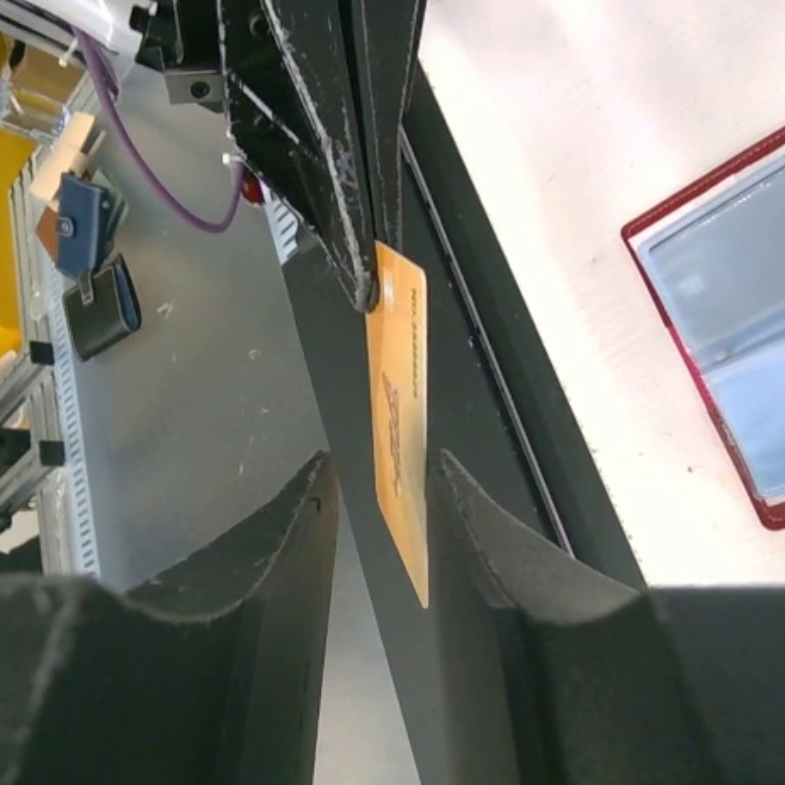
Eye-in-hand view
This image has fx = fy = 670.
Q: How much more forward travel do the fingers need to be level with the gold card? Use mm. Digits only.
A: 31
Q: How much more forward travel do the fingers need to be level with the card holder at (784, 265)? Use mm. Digits only.
A: 135
Q: From the wrist camera view, is the card holder at (784, 265) on the gripper's left side?
A: No
Q: Give me the side offset to the gold card, measured from the fingertips. Use mm.
A: right: 4
